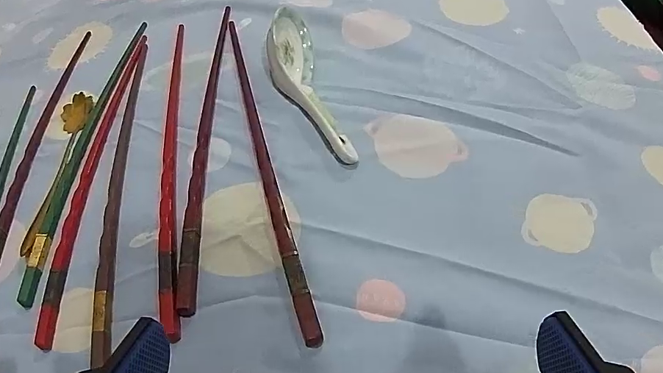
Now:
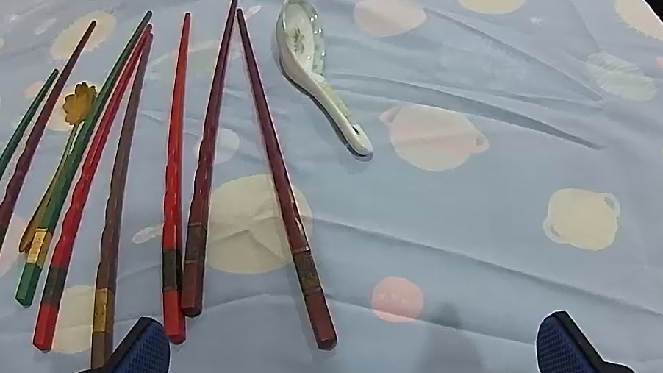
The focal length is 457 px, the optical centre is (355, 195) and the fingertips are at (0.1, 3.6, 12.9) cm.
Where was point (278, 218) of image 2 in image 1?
[268, 224]
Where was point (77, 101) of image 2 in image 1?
[75, 110]
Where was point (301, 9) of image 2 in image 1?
[291, 22]
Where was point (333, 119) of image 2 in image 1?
[321, 129]
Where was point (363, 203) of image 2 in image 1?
[348, 209]
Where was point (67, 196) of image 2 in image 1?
[67, 202]
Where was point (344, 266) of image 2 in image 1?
[330, 269]
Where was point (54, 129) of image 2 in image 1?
[52, 138]
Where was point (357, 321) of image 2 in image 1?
[343, 321]
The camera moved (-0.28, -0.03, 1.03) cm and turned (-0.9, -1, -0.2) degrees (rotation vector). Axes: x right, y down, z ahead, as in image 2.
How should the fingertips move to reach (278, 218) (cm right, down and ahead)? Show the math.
In image 1: (268, 224)
Lens distortion: small
Corrected for the turn = (268, 224) rotated by (0.9, 1, 0.2) degrees = (276, 216)
Shift in x = 276 − 278 = -2 px, too small to triangulate
Estimated depth ≈ 19.4 cm
Right of the camera = (x − centre x) × depth / focal length = (278 − 355) × 19.4 / 457 = -3.3 cm
Down from the camera = (y − centre y) × depth / focal length = (218 − 195) × 19.4 / 457 = 1.0 cm
Offset = (right, down, depth) − fingertips = (-3.3, 1.0, 19.4) − (0.1, 3.6, 12.9) = (-3.4, -2.6, 6.5) cm
Between the fingers? no
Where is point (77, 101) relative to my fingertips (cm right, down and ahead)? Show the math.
In image 1: (75, 110)
Lens distortion: too large to triangulate
Estimated depth ≈ 24.6 cm
Right of the camera ≈ -17.6 cm
Down from the camera ≈ -6.0 cm
Offset = (right, down, depth) − fingertips = (-17.6, -6.0, 24.6) − (0.1, 3.6, 12.9) = (-17.7, -9.6, 11.7) cm
Between the fingers? no
